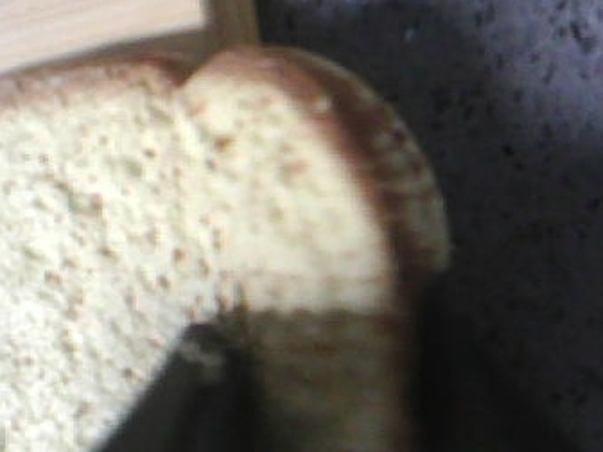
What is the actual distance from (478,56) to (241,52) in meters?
0.041

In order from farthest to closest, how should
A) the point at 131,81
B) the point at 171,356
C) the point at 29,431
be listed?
the point at 29,431
the point at 131,81
the point at 171,356

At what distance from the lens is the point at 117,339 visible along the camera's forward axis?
137mm

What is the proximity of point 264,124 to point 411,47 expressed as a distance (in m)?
0.041

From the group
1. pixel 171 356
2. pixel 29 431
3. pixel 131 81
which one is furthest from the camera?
pixel 29 431

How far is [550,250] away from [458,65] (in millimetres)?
32

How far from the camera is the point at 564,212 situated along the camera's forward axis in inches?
5.27

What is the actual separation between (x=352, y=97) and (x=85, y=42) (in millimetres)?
64

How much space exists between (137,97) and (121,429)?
0.176 feet

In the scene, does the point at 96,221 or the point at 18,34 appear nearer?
the point at 96,221

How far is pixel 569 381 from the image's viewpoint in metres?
0.138

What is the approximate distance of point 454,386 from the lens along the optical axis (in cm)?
9.5

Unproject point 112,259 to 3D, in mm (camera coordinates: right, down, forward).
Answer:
(-28, 5, 134)

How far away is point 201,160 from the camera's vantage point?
0.388 feet

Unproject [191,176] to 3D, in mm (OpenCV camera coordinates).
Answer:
(-15, -7, 123)

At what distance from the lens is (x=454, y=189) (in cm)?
14.1

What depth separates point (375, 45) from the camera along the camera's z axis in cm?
14.4

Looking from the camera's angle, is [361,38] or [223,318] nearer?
[223,318]

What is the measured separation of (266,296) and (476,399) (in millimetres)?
30

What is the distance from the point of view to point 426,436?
10.1cm

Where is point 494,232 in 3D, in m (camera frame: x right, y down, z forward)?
(0.030, 0.001, 0.139)

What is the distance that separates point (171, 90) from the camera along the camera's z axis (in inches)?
4.83

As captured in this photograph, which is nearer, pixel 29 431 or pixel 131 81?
pixel 131 81
